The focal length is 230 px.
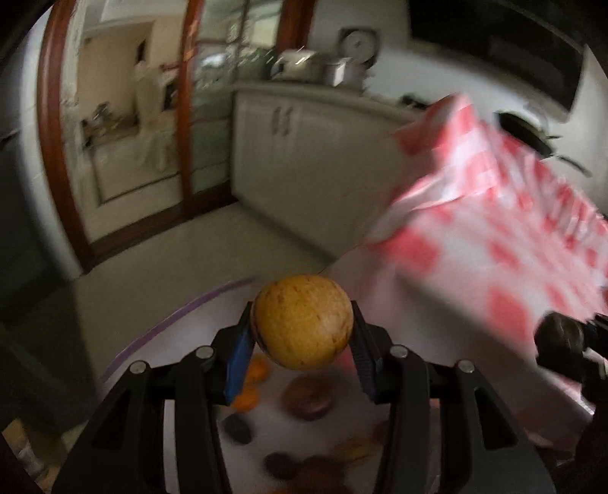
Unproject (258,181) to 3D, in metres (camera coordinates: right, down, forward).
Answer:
(-0.246, -0.374, 1.219)

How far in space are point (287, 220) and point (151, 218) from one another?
869 millimetres

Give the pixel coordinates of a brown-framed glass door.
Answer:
[125,125]

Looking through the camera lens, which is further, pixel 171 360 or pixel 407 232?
pixel 171 360

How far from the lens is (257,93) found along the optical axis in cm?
93.6

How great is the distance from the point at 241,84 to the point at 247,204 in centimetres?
71.8

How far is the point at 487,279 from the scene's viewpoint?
0.16 metres

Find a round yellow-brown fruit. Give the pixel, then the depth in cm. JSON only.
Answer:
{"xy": [302, 321], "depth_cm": 8.6}

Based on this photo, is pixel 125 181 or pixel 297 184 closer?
pixel 297 184

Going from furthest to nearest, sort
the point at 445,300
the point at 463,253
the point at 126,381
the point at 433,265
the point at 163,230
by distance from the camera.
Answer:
the point at 163,230 → the point at 463,253 → the point at 433,265 → the point at 445,300 → the point at 126,381

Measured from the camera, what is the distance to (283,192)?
113.0 centimetres

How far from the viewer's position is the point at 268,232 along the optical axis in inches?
50.79

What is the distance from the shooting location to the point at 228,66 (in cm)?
102.3

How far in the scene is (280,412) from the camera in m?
0.25

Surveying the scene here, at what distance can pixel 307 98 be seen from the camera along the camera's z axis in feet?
2.61

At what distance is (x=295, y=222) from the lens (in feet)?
3.83

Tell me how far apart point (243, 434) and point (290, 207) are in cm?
103.0

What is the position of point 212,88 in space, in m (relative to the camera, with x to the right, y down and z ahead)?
(-0.528, -0.929, 1.038)

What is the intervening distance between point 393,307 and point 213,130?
56.62 inches
